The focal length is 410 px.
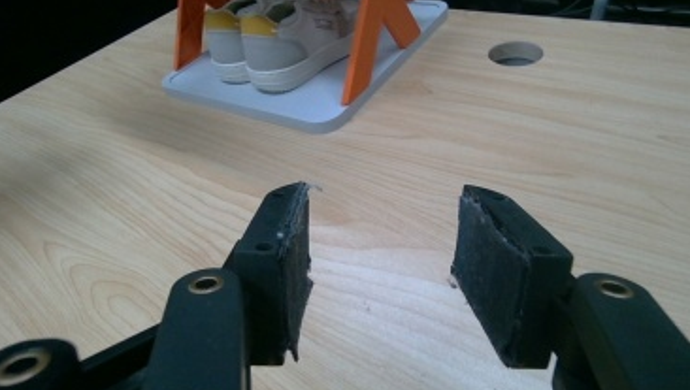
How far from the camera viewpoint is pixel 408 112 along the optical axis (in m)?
0.352

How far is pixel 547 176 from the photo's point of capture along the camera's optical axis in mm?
273

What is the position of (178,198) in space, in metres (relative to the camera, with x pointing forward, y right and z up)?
(0.321, -0.130, -0.003)

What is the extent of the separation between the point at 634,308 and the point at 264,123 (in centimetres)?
34.5

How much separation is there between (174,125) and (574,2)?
6.111ft

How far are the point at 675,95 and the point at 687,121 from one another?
0.033m

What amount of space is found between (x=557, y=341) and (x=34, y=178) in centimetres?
44.7

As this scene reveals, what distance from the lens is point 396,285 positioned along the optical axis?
0.233m

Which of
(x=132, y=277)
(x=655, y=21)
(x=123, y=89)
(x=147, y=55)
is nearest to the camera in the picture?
(x=132, y=277)

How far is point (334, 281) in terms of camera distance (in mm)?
243

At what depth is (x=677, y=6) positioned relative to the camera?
1.568 m

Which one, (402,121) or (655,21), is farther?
(655,21)

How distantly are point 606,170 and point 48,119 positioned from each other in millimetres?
540

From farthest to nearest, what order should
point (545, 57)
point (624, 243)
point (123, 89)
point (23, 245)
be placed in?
point (123, 89) > point (545, 57) > point (23, 245) > point (624, 243)

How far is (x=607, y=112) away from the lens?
1.012 ft

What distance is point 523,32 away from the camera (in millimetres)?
417

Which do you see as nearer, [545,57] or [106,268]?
[106,268]

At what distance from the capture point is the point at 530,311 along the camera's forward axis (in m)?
0.076

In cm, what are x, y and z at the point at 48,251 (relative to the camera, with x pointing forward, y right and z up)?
(30.4, -22.1, -4.2)

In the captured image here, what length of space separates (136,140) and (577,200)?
37.6cm

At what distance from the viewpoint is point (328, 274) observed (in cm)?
24.7

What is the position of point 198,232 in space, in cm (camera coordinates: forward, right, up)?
(29.2, -10.4, -2.7)

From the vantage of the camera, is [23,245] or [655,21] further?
[655,21]
